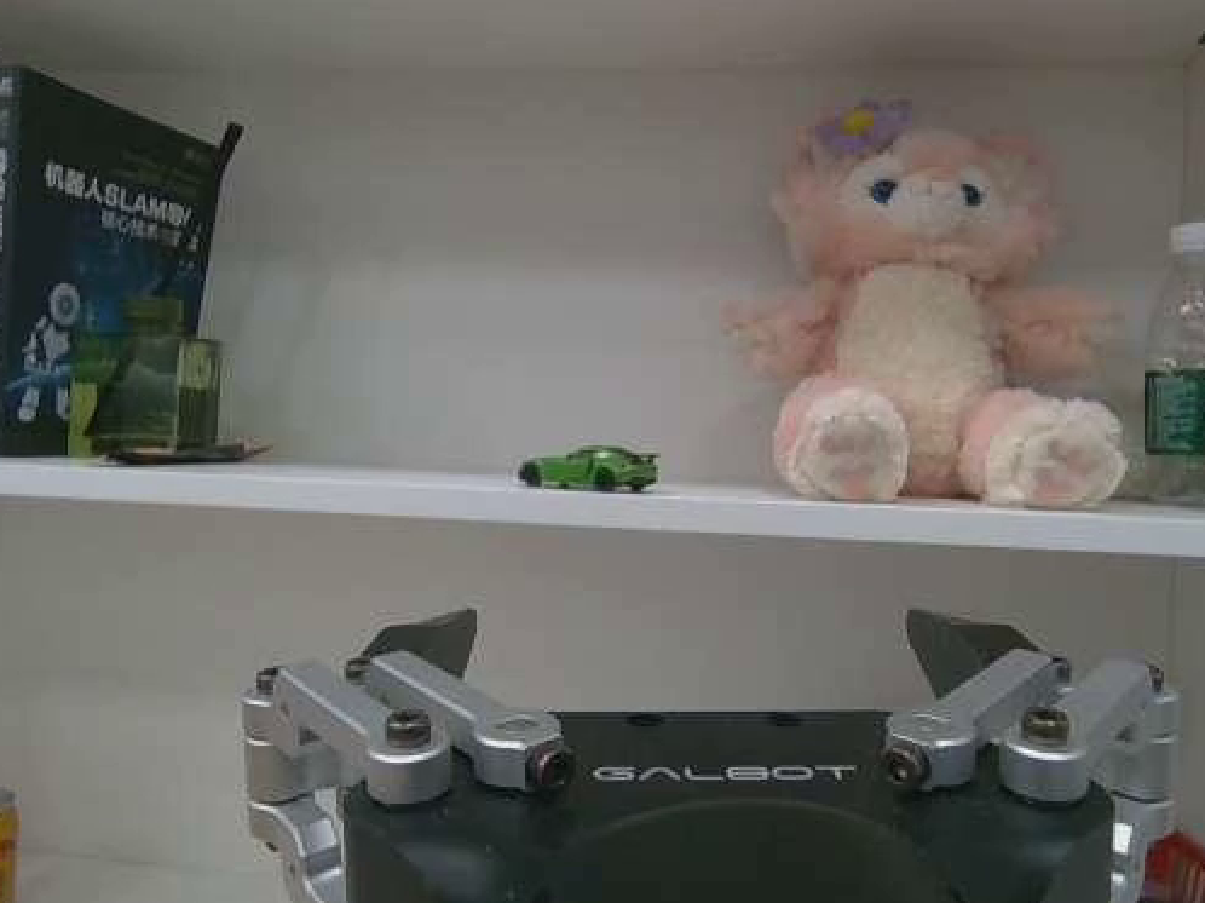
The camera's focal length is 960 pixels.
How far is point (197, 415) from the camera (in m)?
0.676
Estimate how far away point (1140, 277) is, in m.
0.698
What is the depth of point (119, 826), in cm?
79.4
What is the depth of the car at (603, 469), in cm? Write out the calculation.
True size ~ 8.0 cm
Opposite edges: (519, 469), (656, 469)
Size in pixels = 656 - 519 = 137 px
Depth = focal length * true size / size in pixels = 960 * 8.0 / 137 = 56.1 cm
